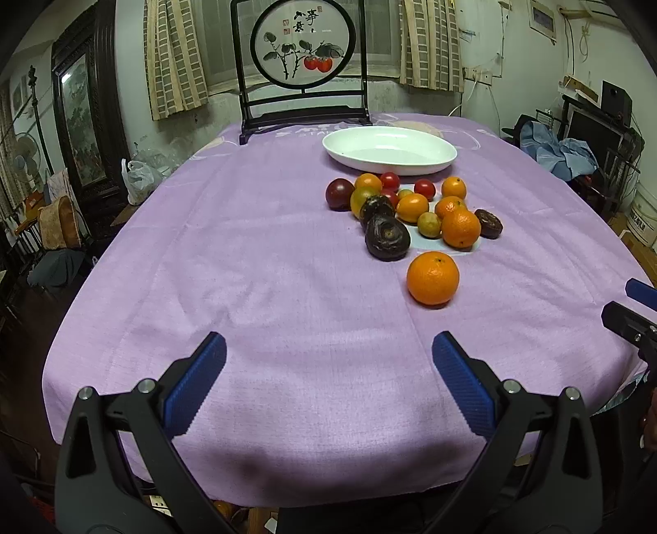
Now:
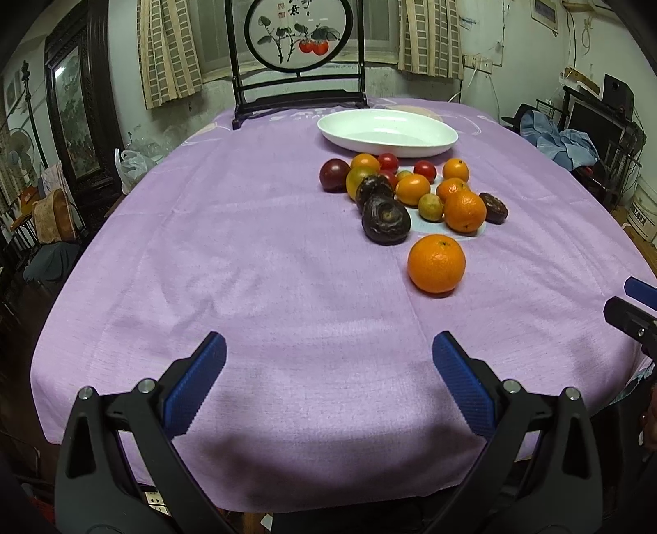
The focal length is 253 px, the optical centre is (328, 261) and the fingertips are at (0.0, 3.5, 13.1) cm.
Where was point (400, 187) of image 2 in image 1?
[401, 206]
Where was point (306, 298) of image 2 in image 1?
[315, 309]
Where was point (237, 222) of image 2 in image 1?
[249, 239]
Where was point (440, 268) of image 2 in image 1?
[435, 282]
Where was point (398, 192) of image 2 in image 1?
[398, 210]
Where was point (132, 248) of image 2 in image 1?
[147, 260]
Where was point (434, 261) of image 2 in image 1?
[430, 276]
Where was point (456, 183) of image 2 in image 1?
[453, 201]
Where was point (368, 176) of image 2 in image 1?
[371, 196]
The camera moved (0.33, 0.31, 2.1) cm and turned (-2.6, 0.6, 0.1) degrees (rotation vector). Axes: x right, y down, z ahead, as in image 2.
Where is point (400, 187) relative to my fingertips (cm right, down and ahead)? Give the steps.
In image 1: (401, 206)
Lens distortion: small
With the camera's turn undone = (401, 206) rotated by (2.6, -0.6, -0.1) degrees = (399, 194)
Disparity in y = 194 - 187 = 7 px, too small to triangulate
Depth by eye ≈ 25.6 cm
Right of the camera ≈ 7.8 cm
Down from the camera ≈ -7.9 cm
Offset = (right, down, depth) - fingertips = (7.8, -7.9, 25.6) - (0.0, 3.5, 13.1) = (7.8, -11.4, 12.5) cm
Is that point where the fingertips would close? no
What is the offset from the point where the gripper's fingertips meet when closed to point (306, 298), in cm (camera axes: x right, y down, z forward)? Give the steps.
In image 1: (315, 309)
Lens distortion: small
With the camera's turn undone = (315, 309) rotated by (2.6, -0.6, -0.1) degrees = (313, 297)
Disparity in x = 313 - 306 = 7 px, too small to triangulate
Depth by eye ≈ 18.6 cm
Right of the camera = (x - centre x) × depth / focal length = (306 - 328) × 18.6 / 253 = -1.6 cm
Down from the camera = (y - centre y) × depth / focal length = (298 - 261) × 18.6 / 253 = 2.7 cm
Offset = (right, down, depth) - fingertips = (-1.6, 2.7, 18.6) - (0.0, 3.5, 13.1) = (-1.6, -0.8, 5.5) cm
Is that point where the fingertips would close? no
